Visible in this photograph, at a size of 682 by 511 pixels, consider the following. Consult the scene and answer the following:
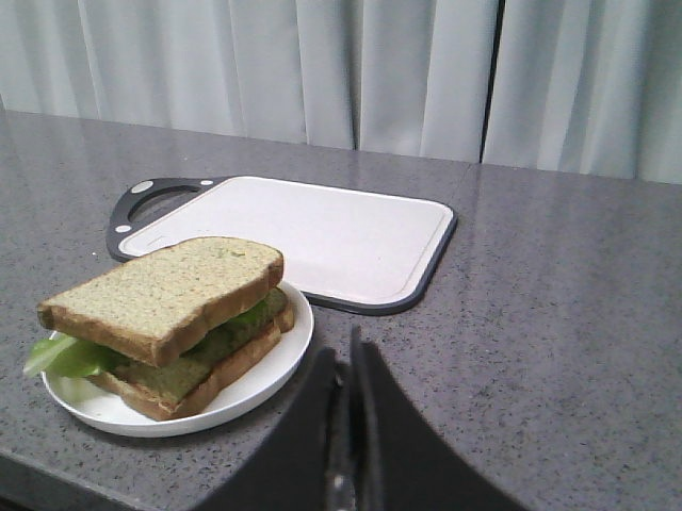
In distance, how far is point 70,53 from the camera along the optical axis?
3.160 ft

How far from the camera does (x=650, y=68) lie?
0.65 meters

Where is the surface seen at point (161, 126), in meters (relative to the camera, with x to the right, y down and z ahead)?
(-0.323, -0.214, 0.965)

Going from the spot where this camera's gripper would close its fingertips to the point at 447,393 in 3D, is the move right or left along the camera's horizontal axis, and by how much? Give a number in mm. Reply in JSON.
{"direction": "right", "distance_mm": 69}

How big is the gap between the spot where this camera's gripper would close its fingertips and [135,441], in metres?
0.25

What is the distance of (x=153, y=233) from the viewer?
0.55m

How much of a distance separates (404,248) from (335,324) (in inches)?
5.28

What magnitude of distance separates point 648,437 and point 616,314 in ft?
0.44

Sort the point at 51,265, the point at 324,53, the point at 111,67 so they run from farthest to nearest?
the point at 111,67 → the point at 324,53 → the point at 51,265

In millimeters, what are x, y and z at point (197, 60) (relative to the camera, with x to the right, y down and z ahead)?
(-234, -305, 879)

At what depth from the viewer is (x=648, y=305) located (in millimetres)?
440

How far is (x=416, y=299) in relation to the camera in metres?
0.44

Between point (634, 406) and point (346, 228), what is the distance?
31.0 cm

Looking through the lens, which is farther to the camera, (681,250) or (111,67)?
(111,67)

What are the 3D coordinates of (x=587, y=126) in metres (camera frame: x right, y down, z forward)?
(0.335, -0.157, 0.709)

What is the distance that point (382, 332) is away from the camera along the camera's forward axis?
1.335 ft

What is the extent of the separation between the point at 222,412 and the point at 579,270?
353 millimetres

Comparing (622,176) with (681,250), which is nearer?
(681,250)

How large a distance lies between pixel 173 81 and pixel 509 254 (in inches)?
26.44

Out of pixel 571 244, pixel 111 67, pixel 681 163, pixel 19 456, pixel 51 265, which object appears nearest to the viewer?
pixel 19 456

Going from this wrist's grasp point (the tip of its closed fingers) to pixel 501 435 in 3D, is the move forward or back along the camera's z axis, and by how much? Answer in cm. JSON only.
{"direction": "forward", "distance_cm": 19.9}

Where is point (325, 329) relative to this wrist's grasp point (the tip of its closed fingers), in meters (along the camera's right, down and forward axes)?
(-0.013, 0.036, 0.295)

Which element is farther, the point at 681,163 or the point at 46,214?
the point at 681,163

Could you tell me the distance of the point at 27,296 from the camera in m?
0.46

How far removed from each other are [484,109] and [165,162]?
46.9 cm

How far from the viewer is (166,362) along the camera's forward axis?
0.943 ft

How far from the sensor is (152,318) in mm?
306
